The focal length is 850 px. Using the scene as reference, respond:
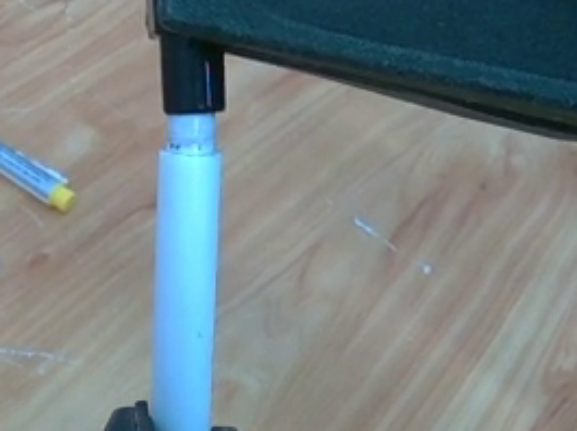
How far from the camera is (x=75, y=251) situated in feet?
1.094

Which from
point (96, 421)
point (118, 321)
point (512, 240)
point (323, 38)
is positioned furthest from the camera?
point (512, 240)

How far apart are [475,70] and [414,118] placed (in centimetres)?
33.2

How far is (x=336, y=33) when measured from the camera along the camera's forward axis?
11.3cm

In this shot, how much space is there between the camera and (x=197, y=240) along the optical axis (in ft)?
0.392

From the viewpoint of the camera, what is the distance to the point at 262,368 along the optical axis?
324 millimetres

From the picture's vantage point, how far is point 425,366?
348 mm

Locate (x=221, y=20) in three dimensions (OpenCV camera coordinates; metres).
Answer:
(-0.009, -0.024, 0.110)

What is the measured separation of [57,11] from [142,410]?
1.061 feet

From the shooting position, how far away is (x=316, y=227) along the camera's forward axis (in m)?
0.378

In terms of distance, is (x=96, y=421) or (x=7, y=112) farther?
(x=7, y=112)

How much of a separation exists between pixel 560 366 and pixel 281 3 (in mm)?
296

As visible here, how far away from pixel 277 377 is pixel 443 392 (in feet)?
0.225

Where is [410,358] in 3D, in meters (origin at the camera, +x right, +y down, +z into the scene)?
(0.049, 0.058, 0.348)

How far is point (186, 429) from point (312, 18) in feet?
0.199

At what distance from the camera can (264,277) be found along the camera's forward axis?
35.3 cm

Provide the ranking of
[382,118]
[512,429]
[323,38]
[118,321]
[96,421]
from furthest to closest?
[382,118], [512,429], [118,321], [96,421], [323,38]

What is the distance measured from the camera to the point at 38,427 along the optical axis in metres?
0.282

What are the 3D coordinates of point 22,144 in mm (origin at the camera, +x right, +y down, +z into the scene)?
(-113, -30, 359)

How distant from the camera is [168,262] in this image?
0.394 feet

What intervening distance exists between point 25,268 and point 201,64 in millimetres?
228

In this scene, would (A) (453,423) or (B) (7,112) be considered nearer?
(A) (453,423)

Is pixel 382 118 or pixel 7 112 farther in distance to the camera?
pixel 382 118
